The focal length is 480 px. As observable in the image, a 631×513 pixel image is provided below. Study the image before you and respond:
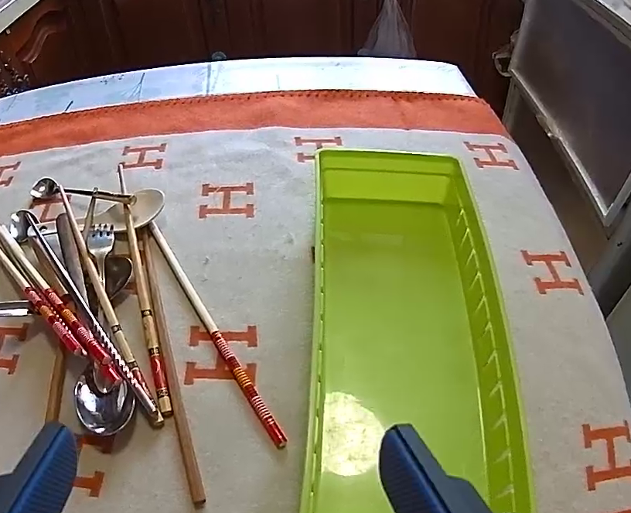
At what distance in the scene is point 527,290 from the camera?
0.34 metres

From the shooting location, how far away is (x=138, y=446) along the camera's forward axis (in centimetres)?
25.0

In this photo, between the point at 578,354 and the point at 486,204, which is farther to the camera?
the point at 486,204

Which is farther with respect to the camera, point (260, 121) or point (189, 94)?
point (189, 94)

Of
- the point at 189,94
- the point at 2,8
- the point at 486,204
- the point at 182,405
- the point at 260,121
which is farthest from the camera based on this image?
the point at 2,8

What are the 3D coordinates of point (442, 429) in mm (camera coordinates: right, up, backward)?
(79, -100, -262)

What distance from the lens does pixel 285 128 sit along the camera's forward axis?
46.6 cm

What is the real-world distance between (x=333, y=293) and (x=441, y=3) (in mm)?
995

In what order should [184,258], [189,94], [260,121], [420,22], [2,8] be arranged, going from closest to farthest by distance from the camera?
[184,258], [260,121], [189,94], [2,8], [420,22]

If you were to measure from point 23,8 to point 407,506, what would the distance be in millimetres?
979

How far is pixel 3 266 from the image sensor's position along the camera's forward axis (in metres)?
0.34

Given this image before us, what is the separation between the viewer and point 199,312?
1.026ft

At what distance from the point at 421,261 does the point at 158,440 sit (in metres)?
0.22

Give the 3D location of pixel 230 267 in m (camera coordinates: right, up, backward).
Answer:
(-0.062, -0.008, -0.344)

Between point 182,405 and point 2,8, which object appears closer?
point 182,405

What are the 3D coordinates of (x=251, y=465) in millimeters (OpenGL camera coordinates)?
(-33, -118, -248)

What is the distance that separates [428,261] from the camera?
0.35m

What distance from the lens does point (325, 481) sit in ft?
0.79

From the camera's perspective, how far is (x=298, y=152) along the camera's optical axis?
0.44 m

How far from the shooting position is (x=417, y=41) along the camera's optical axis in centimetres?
109.3

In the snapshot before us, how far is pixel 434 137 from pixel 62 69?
2.814 feet

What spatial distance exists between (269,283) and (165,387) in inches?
4.16

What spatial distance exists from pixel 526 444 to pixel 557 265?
0.19 meters
